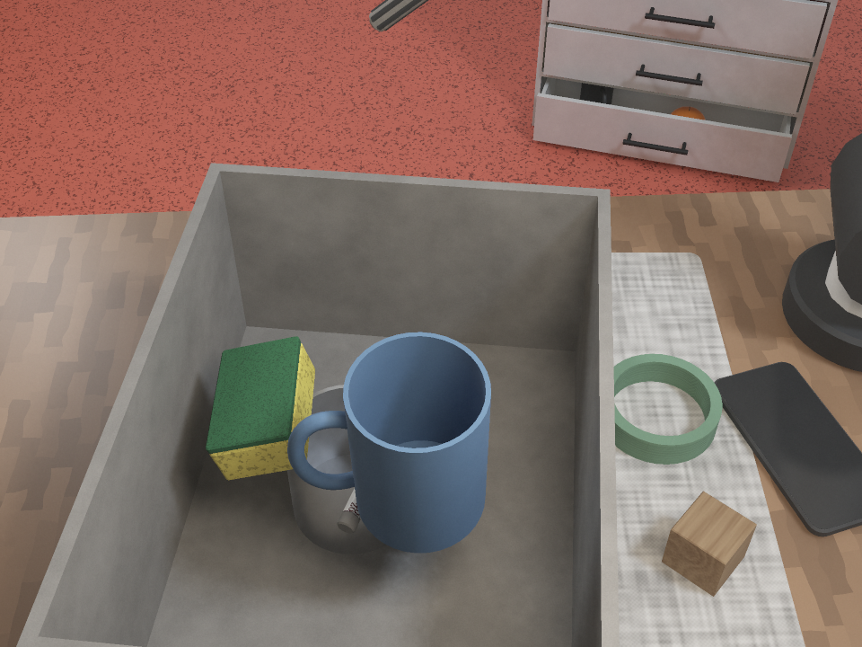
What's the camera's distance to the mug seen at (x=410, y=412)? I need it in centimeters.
68.7
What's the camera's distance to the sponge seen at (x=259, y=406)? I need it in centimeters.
71.2
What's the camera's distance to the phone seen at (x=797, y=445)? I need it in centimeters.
83.2
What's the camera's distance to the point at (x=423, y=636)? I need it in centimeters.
72.4
